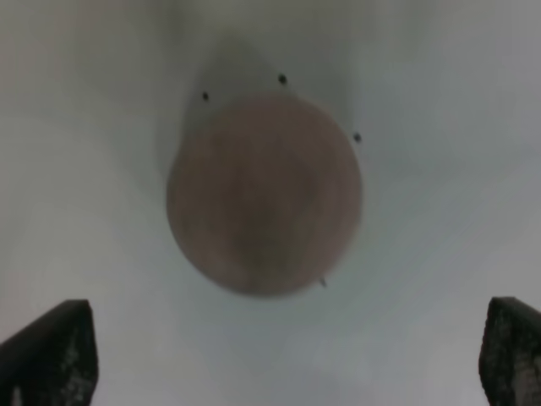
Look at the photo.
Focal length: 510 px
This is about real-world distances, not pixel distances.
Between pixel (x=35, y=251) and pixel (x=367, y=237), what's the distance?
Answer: 13.4 cm
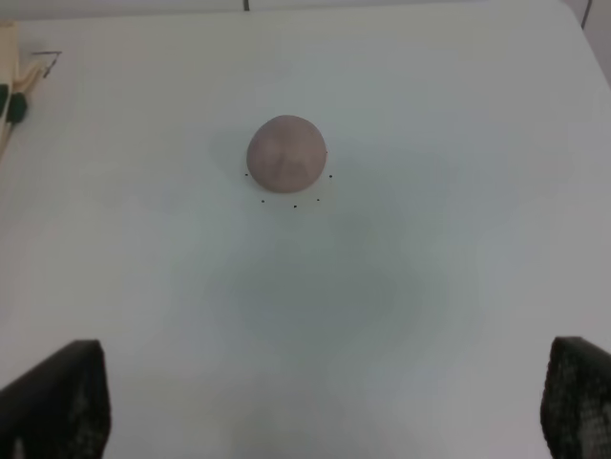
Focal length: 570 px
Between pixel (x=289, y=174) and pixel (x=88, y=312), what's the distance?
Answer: 19.1 cm
